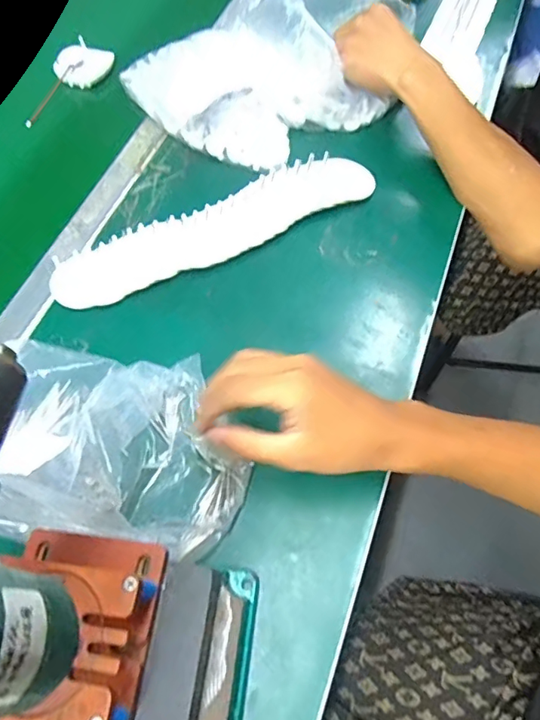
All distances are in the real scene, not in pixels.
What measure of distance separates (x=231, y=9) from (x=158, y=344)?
63.6 cm

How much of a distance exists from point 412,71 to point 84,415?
1.446ft

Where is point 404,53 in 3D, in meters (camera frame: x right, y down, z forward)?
(0.133, -0.303, 0.504)

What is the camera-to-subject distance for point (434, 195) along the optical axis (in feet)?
1.696

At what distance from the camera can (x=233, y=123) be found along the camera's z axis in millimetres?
556

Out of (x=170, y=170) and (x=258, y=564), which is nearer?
(x=258, y=564)

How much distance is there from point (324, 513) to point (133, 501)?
144mm

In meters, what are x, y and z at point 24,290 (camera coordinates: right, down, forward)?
(-0.243, -0.069, 0.505)

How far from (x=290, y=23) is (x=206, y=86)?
110mm

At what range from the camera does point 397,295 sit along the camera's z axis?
1.514 ft

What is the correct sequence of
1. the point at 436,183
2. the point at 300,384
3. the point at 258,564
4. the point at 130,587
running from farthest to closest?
1. the point at 436,183
2. the point at 258,564
3. the point at 300,384
4. the point at 130,587

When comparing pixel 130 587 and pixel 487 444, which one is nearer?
pixel 130 587

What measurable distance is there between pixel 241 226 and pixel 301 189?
0.242 feet

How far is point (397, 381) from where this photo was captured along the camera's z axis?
0.415m

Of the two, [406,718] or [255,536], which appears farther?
[406,718]

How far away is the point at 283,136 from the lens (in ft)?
1.835

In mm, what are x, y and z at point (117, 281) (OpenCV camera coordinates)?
(-143, -74, 478)

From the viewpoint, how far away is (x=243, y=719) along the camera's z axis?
31.5 cm

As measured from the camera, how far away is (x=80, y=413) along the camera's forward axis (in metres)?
0.420

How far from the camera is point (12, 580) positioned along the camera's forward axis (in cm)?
16.5

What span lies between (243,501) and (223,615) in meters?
0.081

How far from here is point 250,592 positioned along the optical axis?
1.128ft

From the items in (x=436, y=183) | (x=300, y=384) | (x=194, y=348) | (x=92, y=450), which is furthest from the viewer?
(x=436, y=183)
